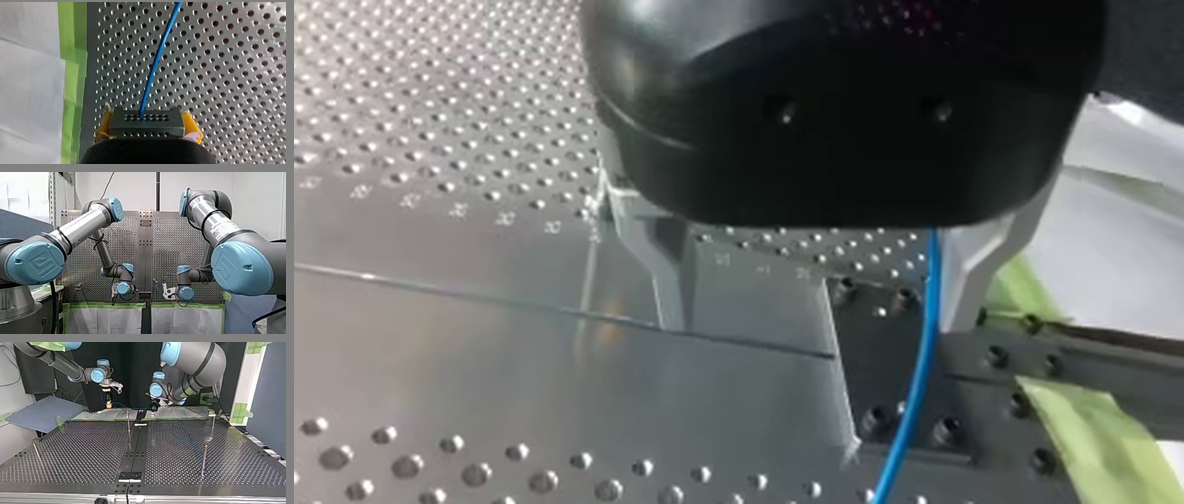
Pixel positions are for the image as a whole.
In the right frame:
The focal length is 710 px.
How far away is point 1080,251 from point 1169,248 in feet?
0.288

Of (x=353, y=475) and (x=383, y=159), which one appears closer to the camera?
(x=353, y=475)

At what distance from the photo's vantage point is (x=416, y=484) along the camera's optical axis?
0.694ft

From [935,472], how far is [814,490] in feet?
0.167

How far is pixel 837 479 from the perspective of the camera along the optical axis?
9.87 inches

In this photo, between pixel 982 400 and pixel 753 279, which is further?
pixel 753 279

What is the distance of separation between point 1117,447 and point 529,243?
0.266 meters

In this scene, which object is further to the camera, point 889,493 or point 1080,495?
point 1080,495

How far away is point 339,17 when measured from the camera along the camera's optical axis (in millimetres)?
435

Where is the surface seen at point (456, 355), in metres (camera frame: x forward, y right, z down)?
(0.253, -0.100, 0.037)

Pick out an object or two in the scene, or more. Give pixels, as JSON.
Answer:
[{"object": "cable", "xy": [915, 391]}]

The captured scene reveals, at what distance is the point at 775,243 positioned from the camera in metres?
0.361

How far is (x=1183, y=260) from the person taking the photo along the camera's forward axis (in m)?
0.468

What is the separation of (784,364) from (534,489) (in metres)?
0.112

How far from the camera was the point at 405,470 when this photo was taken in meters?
0.214

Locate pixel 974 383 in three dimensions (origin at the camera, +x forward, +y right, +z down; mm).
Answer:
(310, 105, 59)

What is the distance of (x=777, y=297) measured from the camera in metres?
0.326

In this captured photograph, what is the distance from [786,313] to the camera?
31.8 cm
